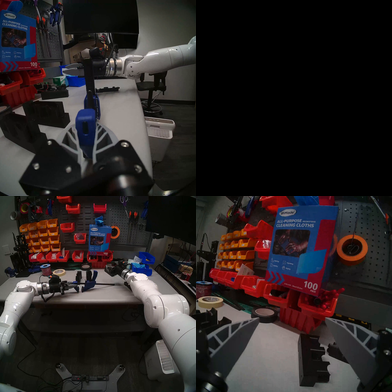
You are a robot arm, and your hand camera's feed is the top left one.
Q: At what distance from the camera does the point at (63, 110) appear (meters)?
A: 0.239 metres
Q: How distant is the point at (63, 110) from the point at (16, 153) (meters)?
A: 0.138 metres
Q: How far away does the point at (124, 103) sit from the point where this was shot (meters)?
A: 0.352 metres
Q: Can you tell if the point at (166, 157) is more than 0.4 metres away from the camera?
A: yes
